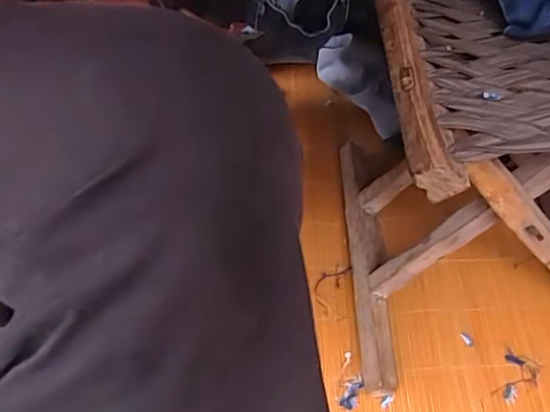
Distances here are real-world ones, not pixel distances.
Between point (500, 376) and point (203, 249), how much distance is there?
1.408 ft

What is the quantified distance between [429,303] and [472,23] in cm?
28.7

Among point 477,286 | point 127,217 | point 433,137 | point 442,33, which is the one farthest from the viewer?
point 477,286

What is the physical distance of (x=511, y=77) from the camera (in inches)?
13.14

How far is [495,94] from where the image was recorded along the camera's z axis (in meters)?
0.314

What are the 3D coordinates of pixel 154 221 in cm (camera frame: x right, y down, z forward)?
(-3.1, 0.4, 14.8)

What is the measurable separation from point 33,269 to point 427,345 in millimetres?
425

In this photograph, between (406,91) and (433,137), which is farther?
(406,91)

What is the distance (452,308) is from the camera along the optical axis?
1.748ft

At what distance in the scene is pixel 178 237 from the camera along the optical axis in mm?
151

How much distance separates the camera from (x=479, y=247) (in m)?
0.575

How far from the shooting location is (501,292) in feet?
1.776

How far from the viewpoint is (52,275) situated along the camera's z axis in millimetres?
160

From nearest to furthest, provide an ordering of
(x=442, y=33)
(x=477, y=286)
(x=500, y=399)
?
(x=442, y=33) < (x=500, y=399) < (x=477, y=286)

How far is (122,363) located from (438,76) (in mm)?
257

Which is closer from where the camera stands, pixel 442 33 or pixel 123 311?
pixel 123 311

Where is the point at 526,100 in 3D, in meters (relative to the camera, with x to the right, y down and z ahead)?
(0.157, -0.066, 0.315)

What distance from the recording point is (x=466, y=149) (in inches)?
11.26

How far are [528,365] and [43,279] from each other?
0.466 m

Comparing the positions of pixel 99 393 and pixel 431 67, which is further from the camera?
pixel 431 67

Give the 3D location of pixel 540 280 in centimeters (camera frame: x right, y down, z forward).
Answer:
(28.2, 8.0, 54.4)

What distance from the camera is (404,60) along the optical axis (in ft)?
1.085

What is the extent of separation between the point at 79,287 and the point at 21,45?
6.7 cm
